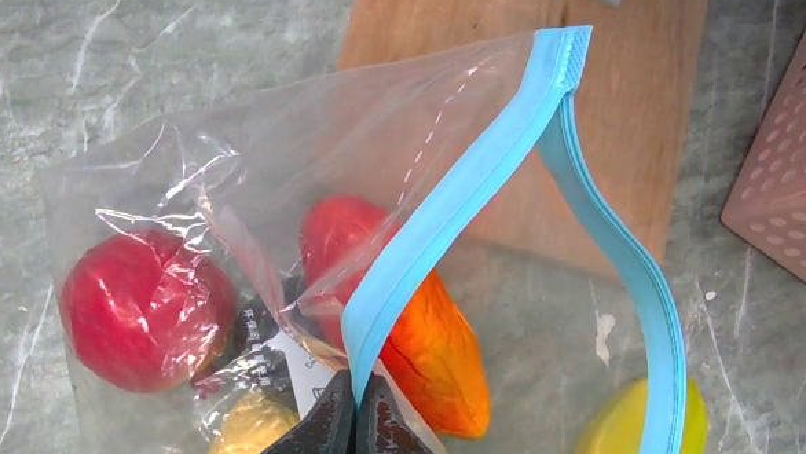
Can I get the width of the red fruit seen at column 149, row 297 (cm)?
My estimate is 7.0cm.
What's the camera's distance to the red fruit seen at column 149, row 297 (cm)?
Around 25.1cm.
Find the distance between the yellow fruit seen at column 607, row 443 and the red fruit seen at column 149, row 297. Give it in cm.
Around 23.9cm.
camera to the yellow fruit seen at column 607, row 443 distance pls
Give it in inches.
Looks like 12.4in.
